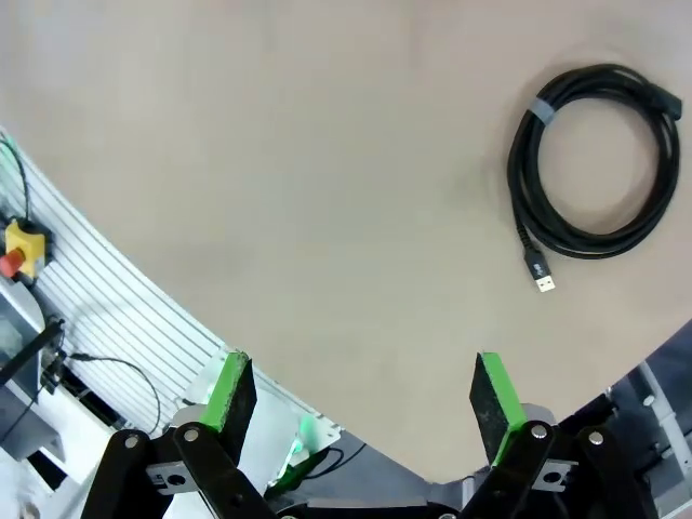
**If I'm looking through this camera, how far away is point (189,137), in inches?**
11.3 inches

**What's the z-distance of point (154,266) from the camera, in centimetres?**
35.0 centimetres

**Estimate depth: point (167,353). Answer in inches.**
24.0 inches

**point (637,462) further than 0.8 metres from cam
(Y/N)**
Y

